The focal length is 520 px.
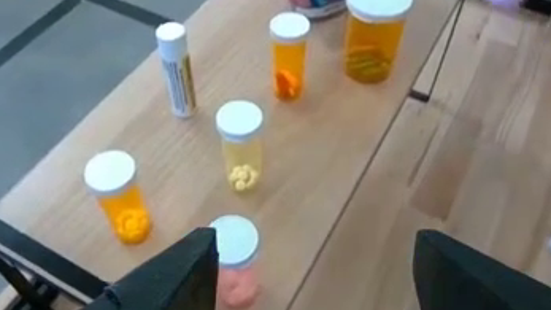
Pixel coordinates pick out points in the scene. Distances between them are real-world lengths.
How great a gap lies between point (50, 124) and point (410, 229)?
1.493 metres

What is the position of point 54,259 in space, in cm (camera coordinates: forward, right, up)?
(27.7, -11.9, -5.7)

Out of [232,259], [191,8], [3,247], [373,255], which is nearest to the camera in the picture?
[232,259]

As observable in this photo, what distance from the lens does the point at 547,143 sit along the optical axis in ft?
1.798

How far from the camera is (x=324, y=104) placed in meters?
0.381

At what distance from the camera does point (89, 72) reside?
1851 mm

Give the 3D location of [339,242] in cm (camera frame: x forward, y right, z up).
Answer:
(47.8, 5.9, -8.1)

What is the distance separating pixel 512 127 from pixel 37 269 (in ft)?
1.611

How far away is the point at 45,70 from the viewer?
1858 millimetres

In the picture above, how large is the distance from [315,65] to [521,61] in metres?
0.354

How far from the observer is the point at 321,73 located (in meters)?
0.401

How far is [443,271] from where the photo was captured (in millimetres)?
90

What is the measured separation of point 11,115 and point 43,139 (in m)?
0.174

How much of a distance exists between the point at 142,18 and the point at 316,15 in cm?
175.4

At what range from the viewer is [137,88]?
394 millimetres

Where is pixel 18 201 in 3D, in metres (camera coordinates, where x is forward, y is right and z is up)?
(0.334, -0.168, -0.030)

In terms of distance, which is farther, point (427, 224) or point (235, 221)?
point (427, 224)

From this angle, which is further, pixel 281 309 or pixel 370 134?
pixel 370 134

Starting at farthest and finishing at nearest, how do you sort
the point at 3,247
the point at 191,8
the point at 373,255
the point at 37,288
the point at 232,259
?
the point at 191,8
the point at 373,255
the point at 37,288
the point at 3,247
the point at 232,259

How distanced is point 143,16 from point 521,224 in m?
1.842

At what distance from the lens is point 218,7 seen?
457mm

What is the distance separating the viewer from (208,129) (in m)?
0.366
